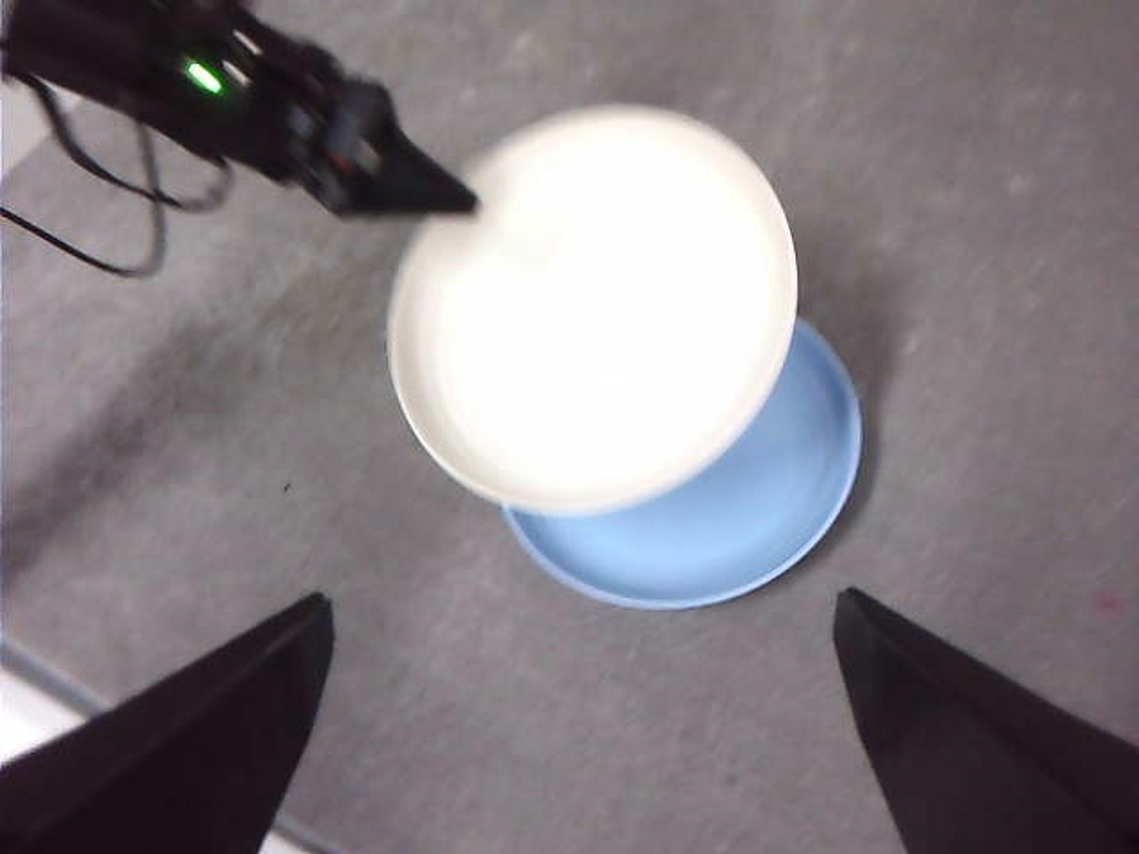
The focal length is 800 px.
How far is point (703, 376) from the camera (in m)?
0.370
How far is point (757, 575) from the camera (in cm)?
39.7
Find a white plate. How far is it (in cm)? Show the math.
Location: (591, 330)
Edge pixels: (457, 480), (734, 145)
Apparent span = √((734 − 457)² + (480 − 145)²) = 435 px
True span ≈ 20.0 cm
Depth = focal length × true span / apparent span = 800 × 20.0 / 435 = 36.8 cm
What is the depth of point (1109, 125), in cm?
51.7
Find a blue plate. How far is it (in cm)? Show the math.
Location: (709, 541)
Edge pixels: (573, 586), (857, 403)
Apparent span = √((857 − 573)² + (586 − 403)²) = 338 px
True span ≈ 17.8 cm
Depth = focal length × true span / apparent span = 800 × 17.8 / 338 = 42.1 cm
